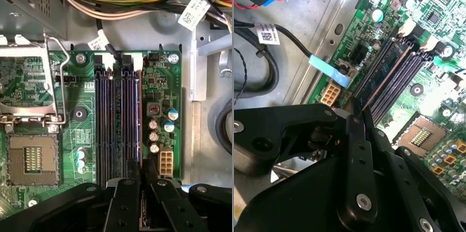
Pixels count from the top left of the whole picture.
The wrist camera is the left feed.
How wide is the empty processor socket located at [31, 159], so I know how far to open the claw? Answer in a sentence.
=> For the empty processor socket located at [31, 159], the width is 0.04 m.
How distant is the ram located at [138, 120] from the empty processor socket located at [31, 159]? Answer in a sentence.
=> distance from the empty processor socket located at [31, 159] to the ram located at [138, 120] is roughly 0.09 m
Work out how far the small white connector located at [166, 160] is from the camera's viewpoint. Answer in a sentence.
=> Relative to the camera, the small white connector located at [166, 160] sits at a depth of 0.17 m.
